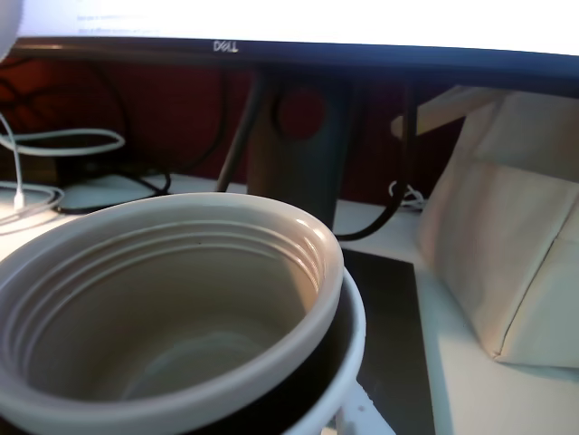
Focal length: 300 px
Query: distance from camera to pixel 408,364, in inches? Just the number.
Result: 6.4
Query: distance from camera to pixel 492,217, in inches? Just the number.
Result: 7.3
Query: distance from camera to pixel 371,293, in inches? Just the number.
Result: 8.6
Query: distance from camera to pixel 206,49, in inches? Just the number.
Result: 5.7
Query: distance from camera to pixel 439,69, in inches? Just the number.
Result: 4.5
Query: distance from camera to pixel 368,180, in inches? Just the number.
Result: 16.1
